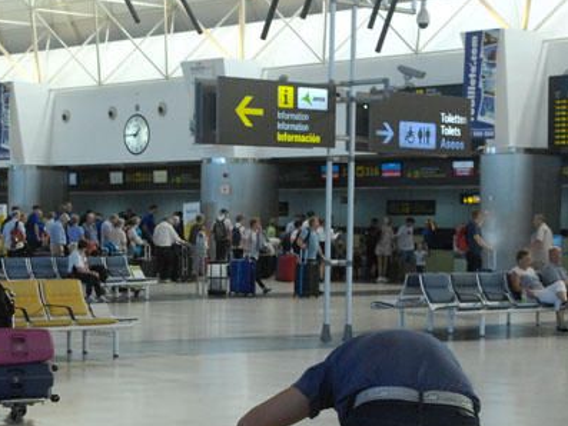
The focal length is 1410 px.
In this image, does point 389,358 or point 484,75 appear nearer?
point 389,358

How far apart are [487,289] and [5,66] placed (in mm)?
26704

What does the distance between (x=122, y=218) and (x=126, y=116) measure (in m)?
2.83

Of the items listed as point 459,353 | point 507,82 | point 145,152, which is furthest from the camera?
point 145,152

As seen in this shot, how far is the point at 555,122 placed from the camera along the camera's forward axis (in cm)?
3060

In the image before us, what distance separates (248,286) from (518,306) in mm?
9485

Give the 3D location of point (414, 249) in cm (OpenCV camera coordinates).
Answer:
(308, 88, 3392)

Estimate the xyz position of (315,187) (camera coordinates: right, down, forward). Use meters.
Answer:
(0.80, -0.64, 36.50)

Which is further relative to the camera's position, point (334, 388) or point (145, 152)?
point (145, 152)

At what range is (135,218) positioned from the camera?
36.1m

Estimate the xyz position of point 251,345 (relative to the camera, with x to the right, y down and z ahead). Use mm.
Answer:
(-408, 1641, 17453)

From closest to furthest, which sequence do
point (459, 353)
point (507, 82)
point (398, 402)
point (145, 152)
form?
1. point (398, 402)
2. point (459, 353)
3. point (507, 82)
4. point (145, 152)

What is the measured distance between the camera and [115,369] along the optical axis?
14.4 meters

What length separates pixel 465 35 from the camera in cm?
3060

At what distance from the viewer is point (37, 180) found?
40605 mm

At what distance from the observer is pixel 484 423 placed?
34.8 feet

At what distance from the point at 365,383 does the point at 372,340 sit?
0.17 meters

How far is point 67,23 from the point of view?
42.3 meters

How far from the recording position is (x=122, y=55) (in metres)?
40.3

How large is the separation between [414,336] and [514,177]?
27.0 m

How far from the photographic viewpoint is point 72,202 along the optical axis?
41744mm

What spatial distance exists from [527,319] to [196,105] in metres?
8.41

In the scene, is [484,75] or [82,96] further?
[82,96]
